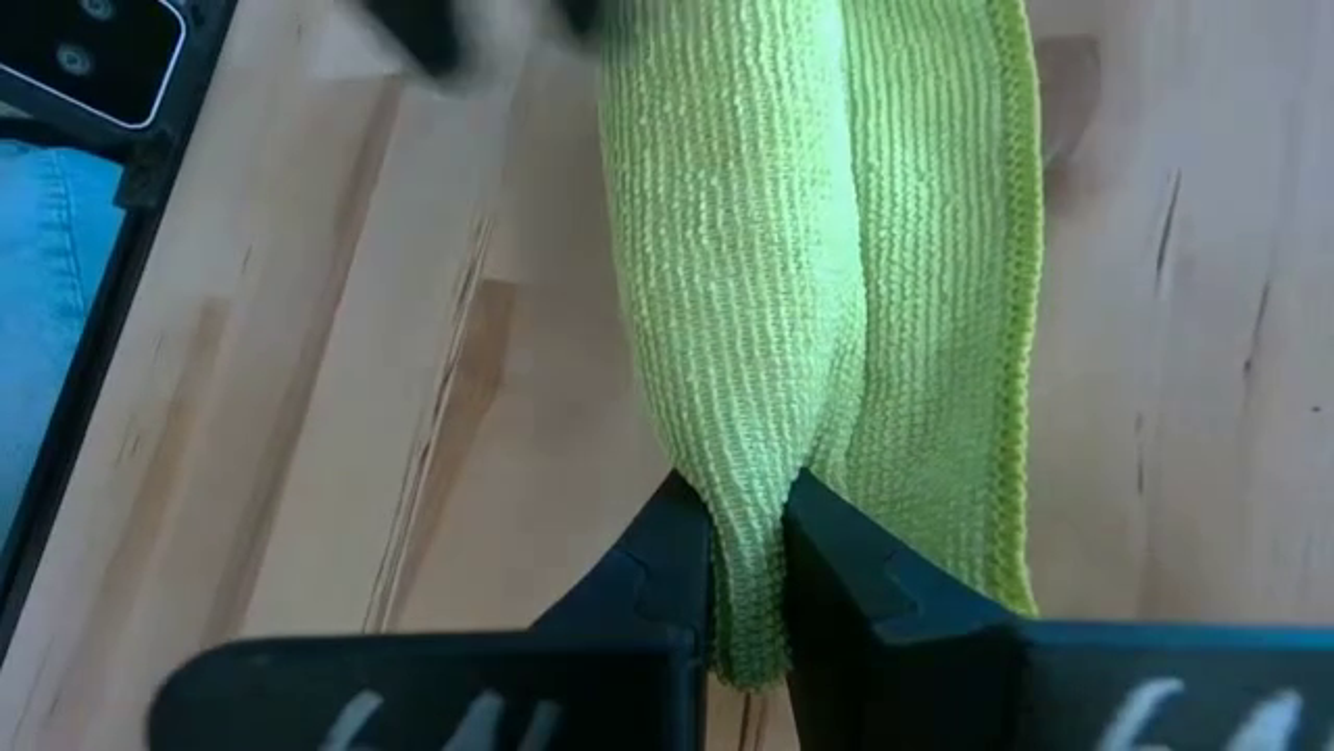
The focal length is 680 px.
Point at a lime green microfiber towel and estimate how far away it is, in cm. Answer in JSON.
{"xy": [822, 122], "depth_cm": 10.5}
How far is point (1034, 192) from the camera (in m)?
0.10
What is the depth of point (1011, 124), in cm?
10.8
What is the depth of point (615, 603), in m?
0.06
